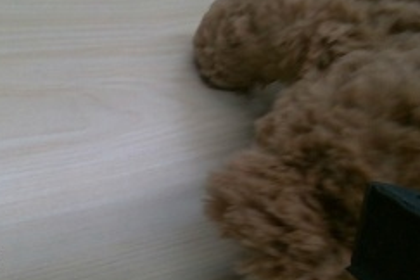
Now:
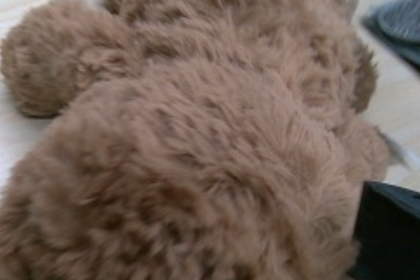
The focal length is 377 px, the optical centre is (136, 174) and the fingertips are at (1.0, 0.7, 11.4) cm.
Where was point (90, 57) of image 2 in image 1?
[326, 30]
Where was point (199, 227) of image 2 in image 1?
out of view
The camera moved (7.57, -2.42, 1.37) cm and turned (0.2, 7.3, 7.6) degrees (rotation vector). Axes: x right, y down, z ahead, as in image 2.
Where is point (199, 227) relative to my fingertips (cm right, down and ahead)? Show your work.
In image 1: out of view, so can't triangulate
Depth by eye ~ 8.7 cm
Right of the camera = (x - centre x) * depth / focal length = (199 - 136) * 8.7 / 377 = 1.5 cm
Down from the camera = (y - centre y) * depth / focal length = (227 - 174) * 8.7 / 377 = 1.2 cm
Offset = (right, down, depth) - fingertips = (1.5, 1.2, 8.7) - (1.0, 0.7, 11.4) = (0.5, 0.5, -2.7) cm
Would closing now pinch that exact spot? maybe
